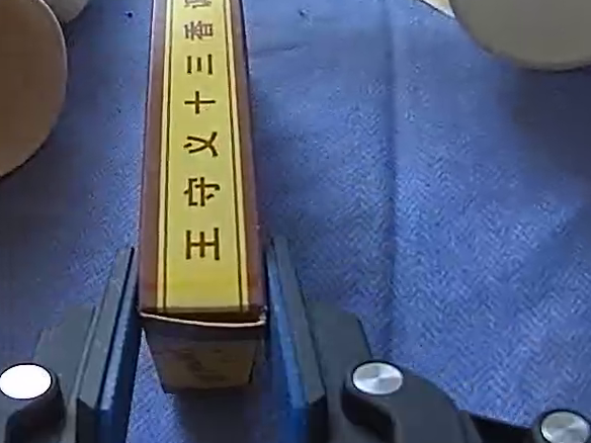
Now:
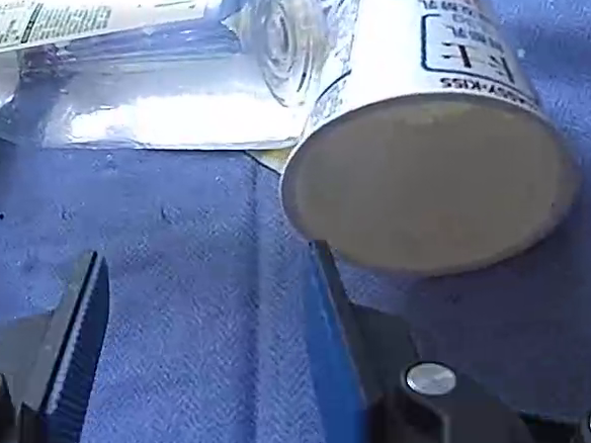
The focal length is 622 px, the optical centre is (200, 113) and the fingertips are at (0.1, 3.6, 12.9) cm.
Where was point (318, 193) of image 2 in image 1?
out of view
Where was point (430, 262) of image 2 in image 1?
[536, 55]
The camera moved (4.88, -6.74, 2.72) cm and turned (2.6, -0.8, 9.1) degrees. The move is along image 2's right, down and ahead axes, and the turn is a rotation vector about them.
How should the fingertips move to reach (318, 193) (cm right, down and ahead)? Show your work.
Match in image 1: out of view, so can't triangulate
Estimated depth ≈ 13.8 cm
Right of the camera = (x - centre x) · depth / focal length = (318 - 200) · 13.8 / 622 = 2.6 cm
Down from the camera = (y - centre y) · depth / focal length = (193 - 113) · 13.8 / 622 = 1.8 cm
From the fingertips = (right, down, depth) - fingertips = (2.6, 1.8, 13.8) - (0.1, 3.6, 12.9) = (2.5, -1.8, 0.9) cm
Between the fingers? maybe
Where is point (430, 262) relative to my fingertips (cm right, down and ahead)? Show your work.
Match in image 1: (536, 55)
Lens distortion: too large to triangulate
Estimated depth ≈ 15.0 cm
Right of the camera ≈ 6.0 cm
Down from the camera ≈ 3.9 cm
From the fingertips = (right, down, depth) - fingertips = (6.0, 3.9, 15.0) - (0.1, 3.6, 12.9) = (5.9, 0.3, 2.1) cm
Between the fingers? no
